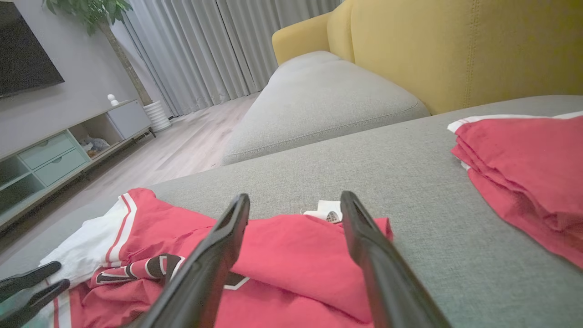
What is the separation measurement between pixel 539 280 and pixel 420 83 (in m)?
0.585

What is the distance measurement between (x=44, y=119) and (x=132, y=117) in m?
0.729

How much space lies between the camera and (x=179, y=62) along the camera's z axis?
3.288 metres

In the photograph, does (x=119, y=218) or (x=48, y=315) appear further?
(x=119, y=218)

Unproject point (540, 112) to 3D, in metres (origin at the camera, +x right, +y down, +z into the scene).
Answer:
(0.336, -0.095, 0.285)

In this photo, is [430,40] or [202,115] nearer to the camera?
[430,40]

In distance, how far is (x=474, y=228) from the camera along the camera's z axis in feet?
0.537

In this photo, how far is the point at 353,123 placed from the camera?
1.731ft

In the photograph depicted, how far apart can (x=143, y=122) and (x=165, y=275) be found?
306.2 centimetres

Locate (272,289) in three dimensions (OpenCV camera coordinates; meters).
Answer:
(-0.014, 0.076, 0.159)

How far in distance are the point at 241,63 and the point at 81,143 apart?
2.225 meters

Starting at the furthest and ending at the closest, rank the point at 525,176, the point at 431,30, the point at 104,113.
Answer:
the point at 104,113 → the point at 431,30 → the point at 525,176

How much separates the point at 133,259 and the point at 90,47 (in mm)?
3518

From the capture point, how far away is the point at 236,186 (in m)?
0.319

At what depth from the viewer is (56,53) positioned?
2.088m

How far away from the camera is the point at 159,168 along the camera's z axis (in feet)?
5.669

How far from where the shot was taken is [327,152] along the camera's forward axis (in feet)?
1.111

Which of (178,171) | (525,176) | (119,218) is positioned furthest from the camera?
(178,171)

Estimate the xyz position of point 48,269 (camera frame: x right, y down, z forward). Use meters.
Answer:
(-0.235, 0.084, 0.204)

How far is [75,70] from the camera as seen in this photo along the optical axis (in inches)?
88.89

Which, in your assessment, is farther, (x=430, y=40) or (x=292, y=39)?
(x=292, y=39)

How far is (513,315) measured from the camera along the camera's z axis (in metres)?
0.117

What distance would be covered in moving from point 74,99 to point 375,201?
3164 mm
